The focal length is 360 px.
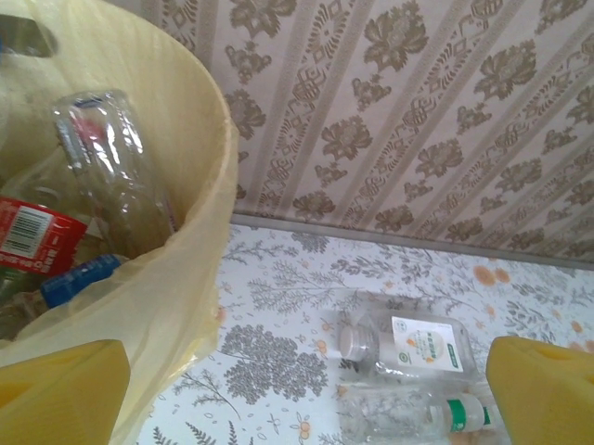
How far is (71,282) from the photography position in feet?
0.748

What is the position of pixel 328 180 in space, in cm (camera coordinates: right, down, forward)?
(4.0, -6.2, 52.6)

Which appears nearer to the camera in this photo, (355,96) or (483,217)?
(355,96)

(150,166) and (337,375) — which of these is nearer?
(150,166)

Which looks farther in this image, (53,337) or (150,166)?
(150,166)

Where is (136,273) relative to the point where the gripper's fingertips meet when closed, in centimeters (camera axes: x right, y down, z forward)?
(-6.2, -1.6, 3.9)

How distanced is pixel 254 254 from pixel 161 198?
225 mm

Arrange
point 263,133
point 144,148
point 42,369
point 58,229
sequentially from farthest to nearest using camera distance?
point 263,133 → point 144,148 → point 58,229 → point 42,369

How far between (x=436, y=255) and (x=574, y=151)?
24.5 centimetres

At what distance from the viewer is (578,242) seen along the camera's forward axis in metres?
0.696

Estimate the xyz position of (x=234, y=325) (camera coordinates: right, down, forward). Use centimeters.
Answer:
(-8.0, 12.5, 43.9)

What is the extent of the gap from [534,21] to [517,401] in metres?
0.415

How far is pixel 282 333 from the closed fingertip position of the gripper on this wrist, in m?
0.373

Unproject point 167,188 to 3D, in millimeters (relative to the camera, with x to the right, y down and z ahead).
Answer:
(-114, -30, 311)

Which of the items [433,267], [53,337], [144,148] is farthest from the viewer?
[433,267]

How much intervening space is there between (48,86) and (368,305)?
0.436 m

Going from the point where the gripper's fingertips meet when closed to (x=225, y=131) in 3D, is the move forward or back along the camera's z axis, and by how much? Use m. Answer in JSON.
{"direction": "forward", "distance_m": 0.096}

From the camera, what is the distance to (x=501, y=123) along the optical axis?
18.13 inches

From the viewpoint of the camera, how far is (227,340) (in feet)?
1.397

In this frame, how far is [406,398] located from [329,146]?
0.333 meters

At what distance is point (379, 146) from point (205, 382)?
357 millimetres

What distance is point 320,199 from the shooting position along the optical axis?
55.8 cm

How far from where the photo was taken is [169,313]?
0.519ft

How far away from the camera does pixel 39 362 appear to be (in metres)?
0.078

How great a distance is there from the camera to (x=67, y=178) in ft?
0.947

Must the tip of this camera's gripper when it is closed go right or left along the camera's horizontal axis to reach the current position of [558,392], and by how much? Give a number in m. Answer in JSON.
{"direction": "right", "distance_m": 0.048}

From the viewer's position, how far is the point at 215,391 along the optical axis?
389mm
